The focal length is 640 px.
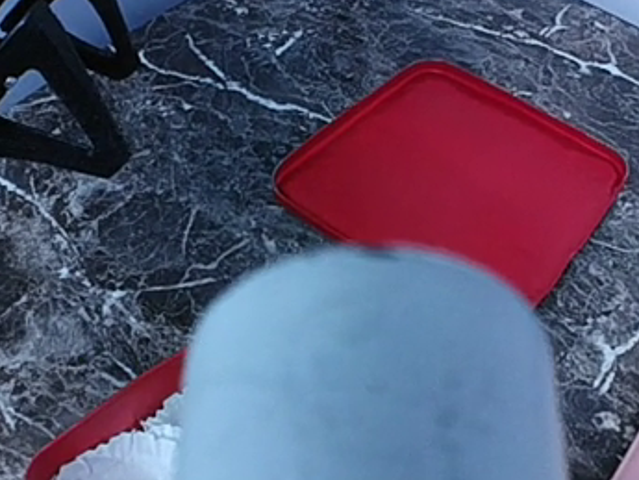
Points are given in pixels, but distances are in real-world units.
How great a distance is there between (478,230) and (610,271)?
0.287 feet

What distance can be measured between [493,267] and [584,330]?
2.60 inches

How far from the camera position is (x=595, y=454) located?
29.6cm

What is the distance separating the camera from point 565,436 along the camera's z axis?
30.4 cm

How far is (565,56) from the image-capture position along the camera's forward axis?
0.498m

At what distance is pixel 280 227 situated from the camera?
1.298ft

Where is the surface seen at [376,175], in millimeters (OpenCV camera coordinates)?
(38, -43, 418)

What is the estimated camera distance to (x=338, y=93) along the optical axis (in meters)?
0.473

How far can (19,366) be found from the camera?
34.1cm

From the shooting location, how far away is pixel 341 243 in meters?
0.384

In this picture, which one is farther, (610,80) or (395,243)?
(610,80)

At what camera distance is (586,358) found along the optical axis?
13.01 inches

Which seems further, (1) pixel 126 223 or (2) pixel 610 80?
(2) pixel 610 80

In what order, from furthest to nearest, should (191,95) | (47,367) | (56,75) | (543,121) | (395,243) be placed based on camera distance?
(191,95)
(543,121)
(395,243)
(47,367)
(56,75)

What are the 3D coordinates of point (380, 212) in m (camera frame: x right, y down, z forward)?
(0.038, -0.017, 0.398)

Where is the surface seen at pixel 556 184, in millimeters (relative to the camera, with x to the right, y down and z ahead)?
(159, -38, 406)

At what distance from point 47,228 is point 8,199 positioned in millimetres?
50

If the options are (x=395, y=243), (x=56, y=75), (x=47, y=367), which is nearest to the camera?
(x=56, y=75)

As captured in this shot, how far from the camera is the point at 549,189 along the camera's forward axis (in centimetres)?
40.4

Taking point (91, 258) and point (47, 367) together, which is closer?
point (47, 367)

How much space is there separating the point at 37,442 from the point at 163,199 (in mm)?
177

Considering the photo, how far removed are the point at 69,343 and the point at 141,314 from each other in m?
0.047

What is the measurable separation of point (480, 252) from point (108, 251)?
0.232m
